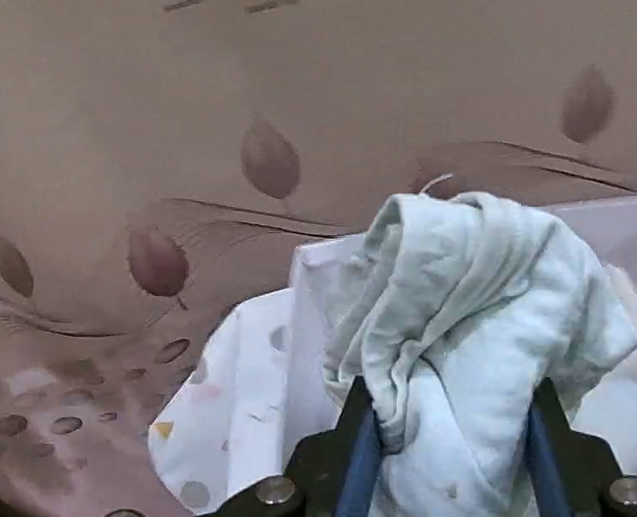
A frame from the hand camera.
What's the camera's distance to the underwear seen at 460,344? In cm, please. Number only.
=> 11.2
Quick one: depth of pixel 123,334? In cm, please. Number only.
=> 53.6
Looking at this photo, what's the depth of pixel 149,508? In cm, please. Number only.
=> 58.7
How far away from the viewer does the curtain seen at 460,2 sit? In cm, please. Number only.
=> 36.3
